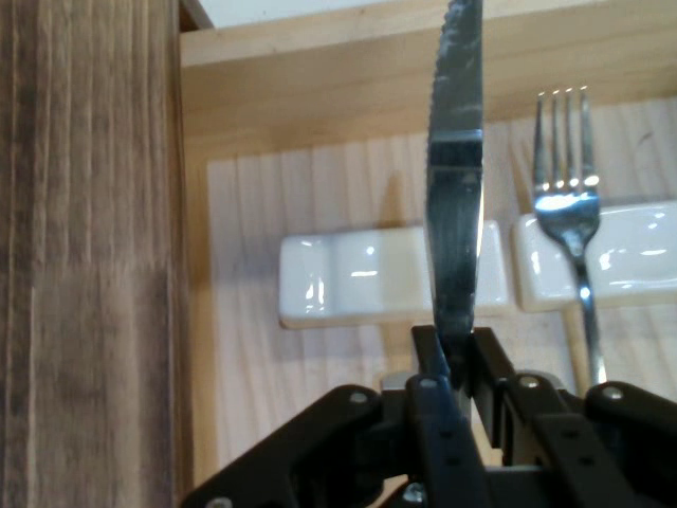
Question: How far does the camera sit from the knife at 455,191?
Answer: roughly 151 mm

Question: How far is the spot at 485,253 from where the picture was taken?
Answer: roughly 288 mm

Question: Measure how far the fork at 566,202 and the knife at 455,191 are from each other.
Answer: roughly 151 mm

Question: Going by depth from the camera, is the fork at 566,202 the nearer one relative to the spot at 561,475? (Y/N)
Answer: N

Question: the depth at the spot at 299,17?
Answer: roughly 249 mm

Question: The spot at 292,346 or the spot at 105,26, farther from camera?
Answer: the spot at 292,346

Question: depth from camera for the spot at 174,348
Answer: roughly 207 mm

